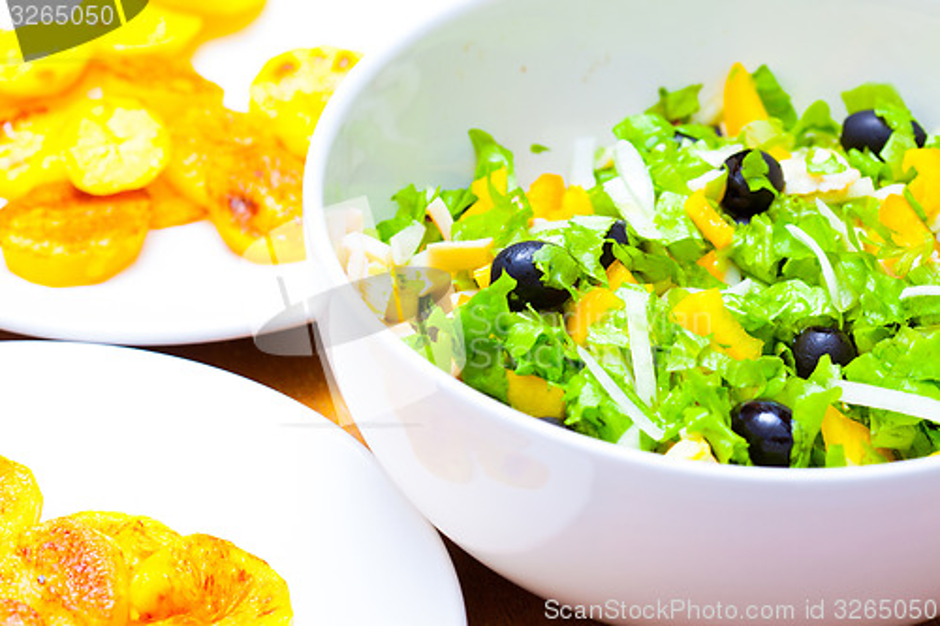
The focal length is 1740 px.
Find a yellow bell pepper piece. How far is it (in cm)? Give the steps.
Location: (717, 324)
Edges: (683, 299), (758, 356)
Apparent size = √((758 - 683)² + (356 - 299)²) = 94 px
True size ≈ 2.2 cm
Depth = focal length · true size / apparent size = 1740 · 2.2 / 94 = 40.7 cm
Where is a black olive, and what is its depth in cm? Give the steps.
Location: (873, 132)
Edges: (843, 130), (925, 136)
Apparent size = √((925 - 843)² + (136 - 130)²) = 82 px
True size ≈ 2.2 cm
Depth = focal length · true size / apparent size = 1740 · 2.2 / 82 = 46.7 cm
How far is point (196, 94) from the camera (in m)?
0.53
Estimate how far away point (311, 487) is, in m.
0.42
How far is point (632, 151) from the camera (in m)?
0.46
